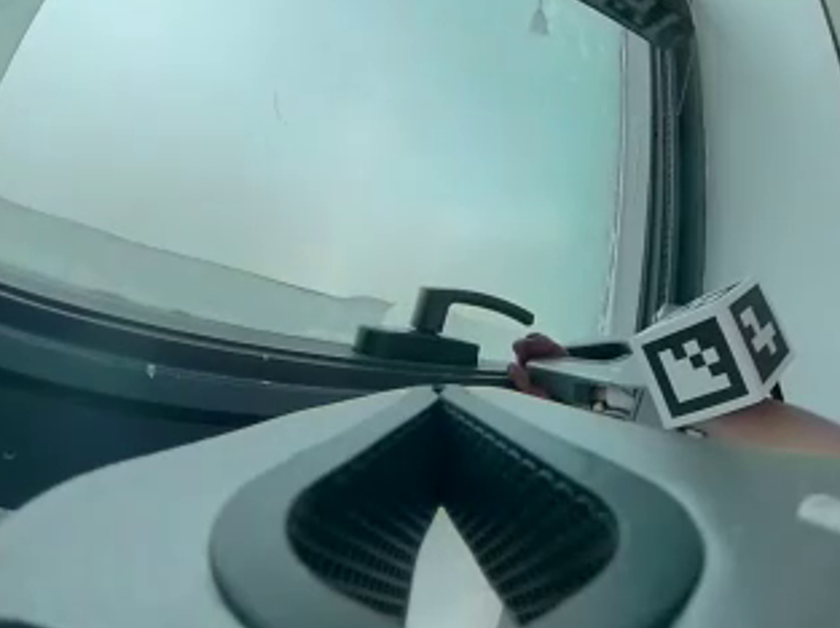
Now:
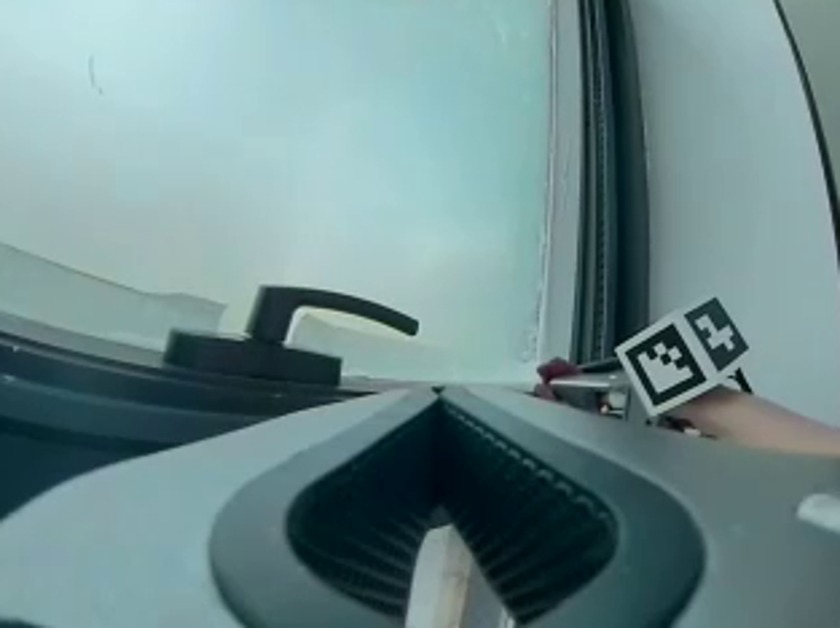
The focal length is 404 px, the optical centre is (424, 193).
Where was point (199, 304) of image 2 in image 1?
[374, 303]
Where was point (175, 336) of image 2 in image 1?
[363, 332]
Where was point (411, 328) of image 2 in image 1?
[529, 320]
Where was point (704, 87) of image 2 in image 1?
[761, 104]
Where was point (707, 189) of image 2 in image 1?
[758, 199]
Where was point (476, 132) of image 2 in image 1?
[565, 145]
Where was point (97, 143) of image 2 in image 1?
[288, 171]
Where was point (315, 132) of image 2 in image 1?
[450, 154]
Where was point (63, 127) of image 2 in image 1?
[257, 157]
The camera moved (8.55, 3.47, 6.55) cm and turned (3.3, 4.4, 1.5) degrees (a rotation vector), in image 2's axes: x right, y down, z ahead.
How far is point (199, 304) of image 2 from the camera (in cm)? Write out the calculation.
In image 1: (374, 303)
Lens distortion: too large to triangulate
Estimated depth ≈ 24.8 cm
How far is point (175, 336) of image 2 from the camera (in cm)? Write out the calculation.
In image 1: (363, 332)
Lens distortion: too large to triangulate
Estimated depth ≈ 21.2 cm
